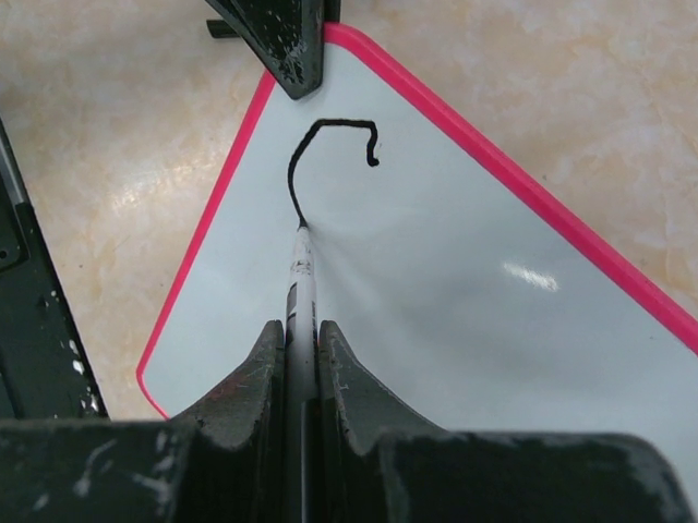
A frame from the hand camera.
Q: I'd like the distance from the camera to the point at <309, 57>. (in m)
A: 0.147 meters
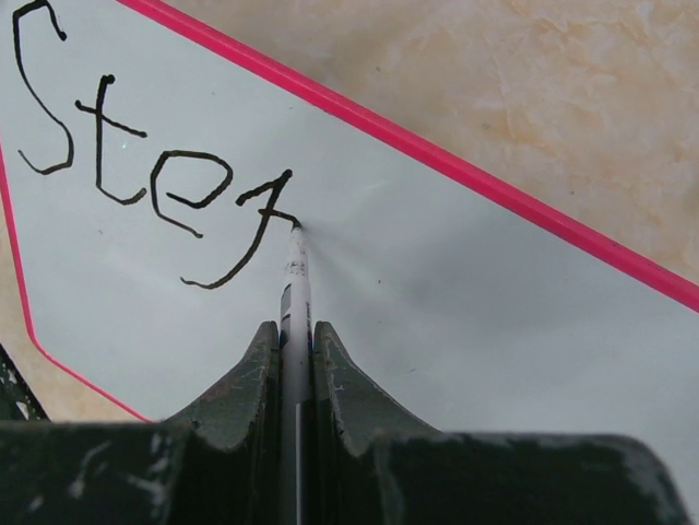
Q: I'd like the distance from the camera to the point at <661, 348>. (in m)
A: 0.163 meters
